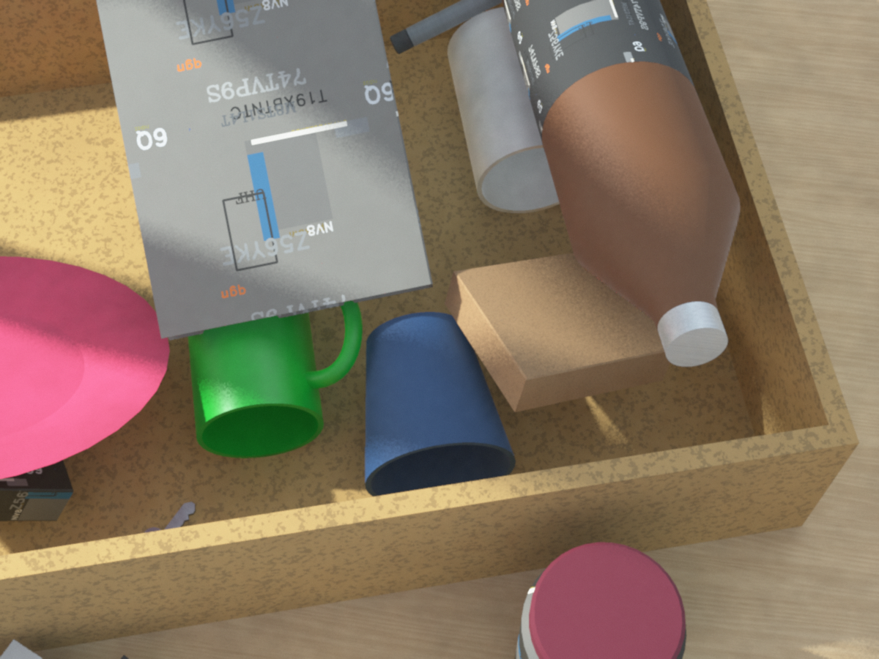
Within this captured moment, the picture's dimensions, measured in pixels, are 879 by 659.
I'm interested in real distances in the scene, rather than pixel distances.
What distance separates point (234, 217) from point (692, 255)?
25.3 cm

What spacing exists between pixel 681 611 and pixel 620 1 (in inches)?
12.91

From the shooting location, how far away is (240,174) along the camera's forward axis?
723mm

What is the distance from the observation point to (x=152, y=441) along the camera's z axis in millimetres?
776

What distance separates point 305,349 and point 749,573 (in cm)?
28.1

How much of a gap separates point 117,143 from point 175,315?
21.1 centimetres

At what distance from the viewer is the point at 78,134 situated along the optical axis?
0.883m

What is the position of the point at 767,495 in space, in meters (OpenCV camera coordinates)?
(0.173, 0.088, 0.693)

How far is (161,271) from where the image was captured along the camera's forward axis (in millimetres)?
720

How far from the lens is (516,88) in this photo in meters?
0.808

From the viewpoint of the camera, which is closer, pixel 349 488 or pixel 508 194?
pixel 349 488

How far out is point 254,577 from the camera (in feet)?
2.207

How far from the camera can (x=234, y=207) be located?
0.722 m

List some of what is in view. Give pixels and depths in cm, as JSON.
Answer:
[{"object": "mug", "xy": [264, 378], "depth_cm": 71.7}, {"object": "bottle", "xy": [631, 160], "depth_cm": 64.4}]

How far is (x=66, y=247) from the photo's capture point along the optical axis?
0.841 metres

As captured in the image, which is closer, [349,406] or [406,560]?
[406,560]

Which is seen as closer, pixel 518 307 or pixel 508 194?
pixel 518 307

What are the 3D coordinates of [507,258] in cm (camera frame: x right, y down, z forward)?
(4.4, -4.5, 83.4)
